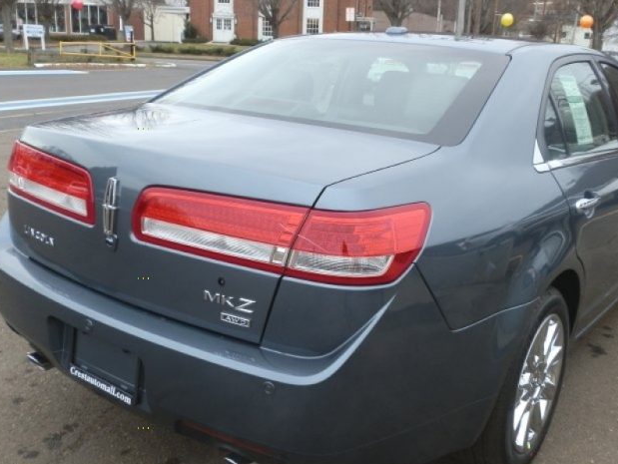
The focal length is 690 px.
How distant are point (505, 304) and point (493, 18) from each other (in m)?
41.0

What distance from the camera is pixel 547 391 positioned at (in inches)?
108

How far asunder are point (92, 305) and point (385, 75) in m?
1.49

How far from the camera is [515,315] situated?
7.39 ft

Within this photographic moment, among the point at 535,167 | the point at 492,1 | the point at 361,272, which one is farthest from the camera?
the point at 492,1

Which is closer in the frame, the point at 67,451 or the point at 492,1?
the point at 67,451

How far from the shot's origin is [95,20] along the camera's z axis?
72.5m

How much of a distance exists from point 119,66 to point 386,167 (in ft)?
94.0

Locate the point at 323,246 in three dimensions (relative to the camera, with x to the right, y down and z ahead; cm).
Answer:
(4, 4, 185)

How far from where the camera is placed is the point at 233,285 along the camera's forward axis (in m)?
1.96

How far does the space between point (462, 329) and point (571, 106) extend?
1412mm

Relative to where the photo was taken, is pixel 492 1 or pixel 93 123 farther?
pixel 492 1

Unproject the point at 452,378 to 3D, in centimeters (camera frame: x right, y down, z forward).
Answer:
(43, 44, 207)

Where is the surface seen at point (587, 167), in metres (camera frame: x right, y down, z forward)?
(1.17, -0.27, 2.87)

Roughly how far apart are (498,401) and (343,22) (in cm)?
6313

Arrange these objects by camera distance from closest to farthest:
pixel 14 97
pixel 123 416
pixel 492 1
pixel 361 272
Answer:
pixel 361 272, pixel 123 416, pixel 14 97, pixel 492 1

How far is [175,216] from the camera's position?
6.68 ft

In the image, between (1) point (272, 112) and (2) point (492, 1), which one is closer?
(1) point (272, 112)

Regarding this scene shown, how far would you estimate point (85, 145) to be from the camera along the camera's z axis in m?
2.31

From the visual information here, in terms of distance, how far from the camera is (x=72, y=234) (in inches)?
91.9

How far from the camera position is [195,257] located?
2.01m

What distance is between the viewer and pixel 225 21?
6582 centimetres

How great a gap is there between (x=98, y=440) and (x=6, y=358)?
903 millimetres
